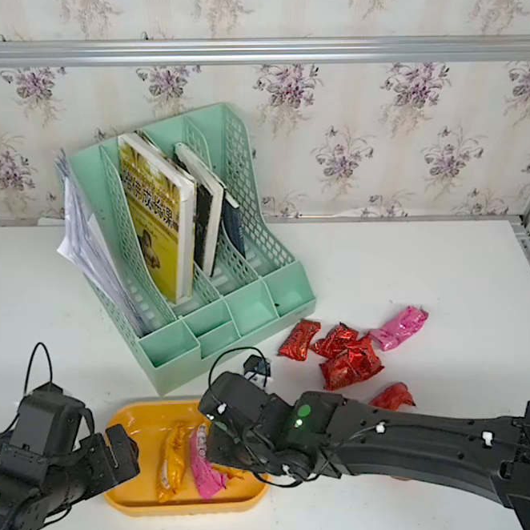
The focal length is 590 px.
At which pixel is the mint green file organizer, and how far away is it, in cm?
(180, 210), 93.1 cm
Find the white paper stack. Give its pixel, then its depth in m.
(80, 242), 0.796 m
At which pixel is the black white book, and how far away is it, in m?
(208, 190), 0.982 m
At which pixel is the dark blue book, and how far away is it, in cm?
(234, 228), 105.8 cm
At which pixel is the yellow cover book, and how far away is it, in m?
(162, 197), 0.946 m
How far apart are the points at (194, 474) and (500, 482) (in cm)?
49.3
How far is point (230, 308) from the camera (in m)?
0.994
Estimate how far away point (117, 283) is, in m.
0.898
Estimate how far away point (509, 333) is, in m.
1.066
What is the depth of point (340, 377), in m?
0.966
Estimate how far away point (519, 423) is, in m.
0.488
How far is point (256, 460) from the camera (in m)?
0.684
